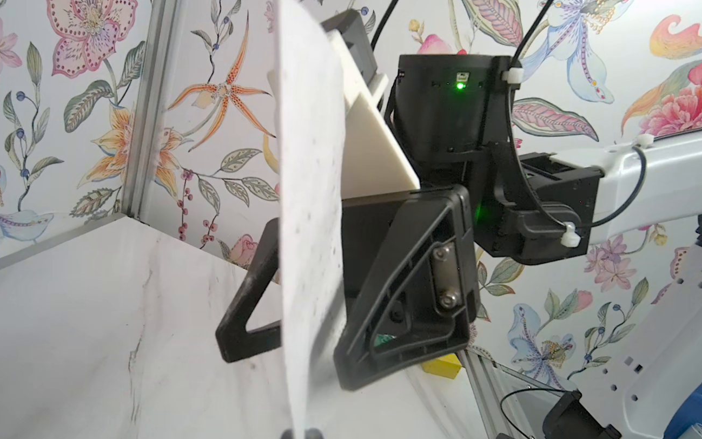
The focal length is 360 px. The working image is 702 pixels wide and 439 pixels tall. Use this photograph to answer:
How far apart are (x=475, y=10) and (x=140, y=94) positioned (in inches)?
23.47

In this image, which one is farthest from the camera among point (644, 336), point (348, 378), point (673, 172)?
point (644, 336)

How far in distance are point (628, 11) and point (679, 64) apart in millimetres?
109

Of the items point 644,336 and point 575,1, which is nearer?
point 644,336

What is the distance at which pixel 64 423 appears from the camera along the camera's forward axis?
294 millimetres

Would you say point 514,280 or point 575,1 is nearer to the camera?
point 575,1

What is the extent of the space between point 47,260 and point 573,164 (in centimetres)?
62.1

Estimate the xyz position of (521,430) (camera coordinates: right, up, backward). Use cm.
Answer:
(26.5, -31.5, -59.5)

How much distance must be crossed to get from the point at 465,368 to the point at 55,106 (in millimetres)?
785

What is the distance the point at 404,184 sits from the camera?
6.88 inches

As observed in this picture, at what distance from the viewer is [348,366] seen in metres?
0.118

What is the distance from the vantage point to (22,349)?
1.102ft

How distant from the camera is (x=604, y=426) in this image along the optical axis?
1.333 ft

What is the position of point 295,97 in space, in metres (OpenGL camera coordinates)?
(-0.012, 0.023, -0.075)

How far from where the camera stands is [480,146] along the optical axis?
0.226m

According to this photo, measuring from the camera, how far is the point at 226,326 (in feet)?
0.494

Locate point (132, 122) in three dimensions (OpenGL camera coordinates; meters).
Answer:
(-0.422, 0.174, -0.664)

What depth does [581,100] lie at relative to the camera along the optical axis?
0.648 m

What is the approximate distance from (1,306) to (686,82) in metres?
0.986

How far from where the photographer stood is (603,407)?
0.410m

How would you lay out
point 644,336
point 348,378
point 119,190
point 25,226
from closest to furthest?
1. point 348,378
2. point 644,336
3. point 25,226
4. point 119,190

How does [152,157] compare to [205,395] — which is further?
[152,157]

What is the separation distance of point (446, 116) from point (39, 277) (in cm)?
53.1
